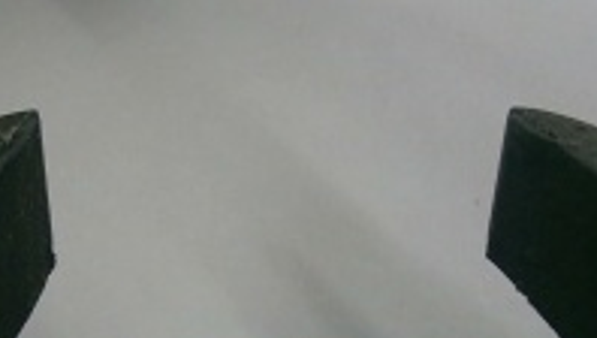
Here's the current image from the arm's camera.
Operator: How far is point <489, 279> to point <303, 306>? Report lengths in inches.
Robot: 1.8in.
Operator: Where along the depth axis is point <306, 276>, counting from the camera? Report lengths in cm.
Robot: 17.0cm.
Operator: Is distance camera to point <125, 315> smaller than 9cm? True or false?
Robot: False.
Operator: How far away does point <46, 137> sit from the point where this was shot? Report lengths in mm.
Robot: 207mm.
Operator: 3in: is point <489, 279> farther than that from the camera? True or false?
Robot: True.
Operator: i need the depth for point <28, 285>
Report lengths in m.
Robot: 0.090m.
